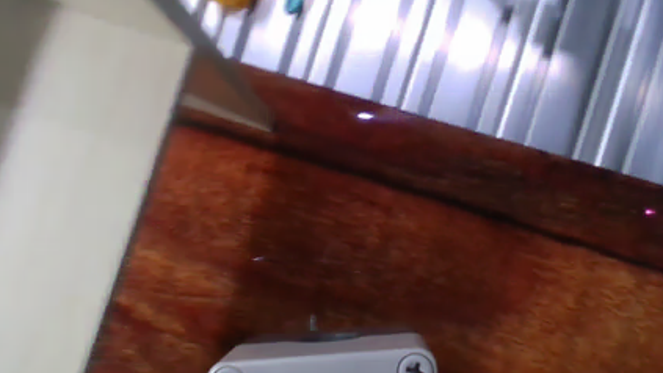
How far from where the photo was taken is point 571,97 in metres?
0.555

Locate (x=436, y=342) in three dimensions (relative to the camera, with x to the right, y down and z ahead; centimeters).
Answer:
(8.1, 12.0, 54.1)

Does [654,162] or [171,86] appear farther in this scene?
[654,162]

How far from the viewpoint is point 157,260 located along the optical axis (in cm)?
55.7

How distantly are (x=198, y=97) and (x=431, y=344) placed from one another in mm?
254

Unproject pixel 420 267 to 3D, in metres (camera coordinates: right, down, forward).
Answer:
(0.069, 0.063, 0.547)

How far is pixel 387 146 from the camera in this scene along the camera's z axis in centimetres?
55.6

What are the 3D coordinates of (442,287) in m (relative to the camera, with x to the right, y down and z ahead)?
(0.086, 0.078, 0.545)

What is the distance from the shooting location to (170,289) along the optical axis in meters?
0.555

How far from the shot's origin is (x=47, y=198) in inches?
11.92

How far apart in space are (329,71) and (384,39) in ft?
0.165

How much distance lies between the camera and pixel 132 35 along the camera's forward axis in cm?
30.7

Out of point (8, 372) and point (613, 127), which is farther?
point (613, 127)

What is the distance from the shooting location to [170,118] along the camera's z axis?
30.6 cm

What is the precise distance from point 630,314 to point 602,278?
0.034 metres

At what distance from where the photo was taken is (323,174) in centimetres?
55.7

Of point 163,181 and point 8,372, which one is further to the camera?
point 163,181

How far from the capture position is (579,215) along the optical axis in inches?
21.46

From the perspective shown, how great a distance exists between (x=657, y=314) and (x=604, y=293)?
0.042 metres

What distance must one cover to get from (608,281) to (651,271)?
0.033 metres

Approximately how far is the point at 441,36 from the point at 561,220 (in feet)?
0.564
